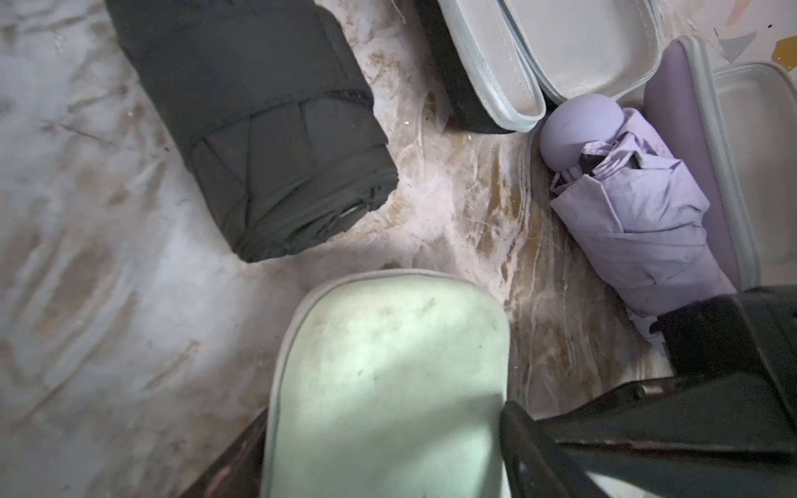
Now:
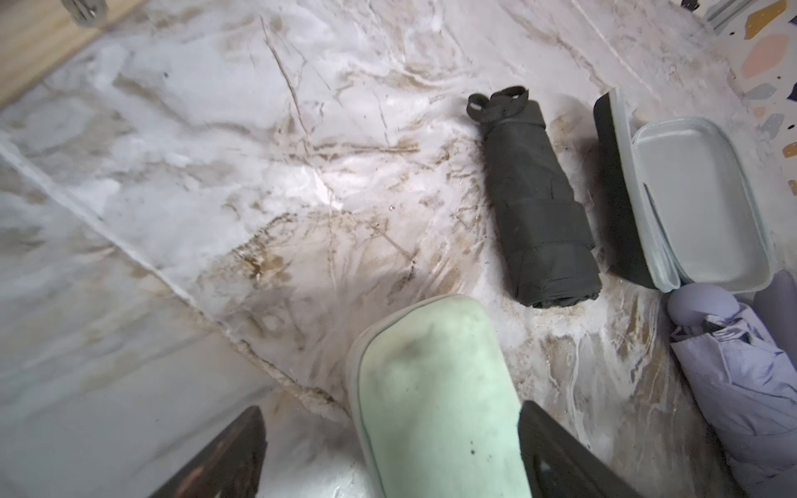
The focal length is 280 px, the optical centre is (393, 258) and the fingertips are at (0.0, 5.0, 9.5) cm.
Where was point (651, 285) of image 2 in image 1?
[498, 127]
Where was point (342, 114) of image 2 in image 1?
out of view
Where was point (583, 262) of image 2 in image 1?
[327, 137]
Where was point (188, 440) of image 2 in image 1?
out of view
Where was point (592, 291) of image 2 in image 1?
[365, 188]
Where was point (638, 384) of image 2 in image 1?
[513, 280]
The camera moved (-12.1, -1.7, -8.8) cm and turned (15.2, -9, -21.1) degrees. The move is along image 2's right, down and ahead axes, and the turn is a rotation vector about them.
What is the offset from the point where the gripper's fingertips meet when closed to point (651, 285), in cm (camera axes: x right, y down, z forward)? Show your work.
Match in image 1: (498, 127)
Lens distortion: small
Without the rotation = (498, 127) rotated by (-15.2, 9, 21.1) degrees = (570, 255)
Parallax in x = 570 - 651 = -81 px
Pixels from centre = 570 - 393 = 177 px
Depth = (focal length * move right - pixels from centre * move ahead) / parallax = (280 * (-12.1) - 177 * (-8.8)) / (-81) = (-3388 - (-1557.6)) / (-81) = -1830.4 / (-81) = 22.6 cm
Right of the camera: about 20.9 cm
Down from the camera: about 2.0 cm
From the fingertips = (right, down, depth) - fingertips = (20.9, 2.0, 22.6) - (0.0, 5.0, 9.5) = (20.9, -3.0, 13.1) cm
Would closing now pinch that exact spot? no
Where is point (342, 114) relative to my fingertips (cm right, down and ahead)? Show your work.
Match in image 1: out of view, so can't triangulate
Depth by eye: about 19.5 cm
Right of the camera: about -3.6 cm
Down from the camera: about -9.4 cm
From the fingertips = (right, down, depth) - fingertips = (-3.6, -9.4, 19.5) - (0.0, 5.0, 9.5) = (-3.6, -14.4, 10.0) cm
Would closing now pinch that exact spot? no
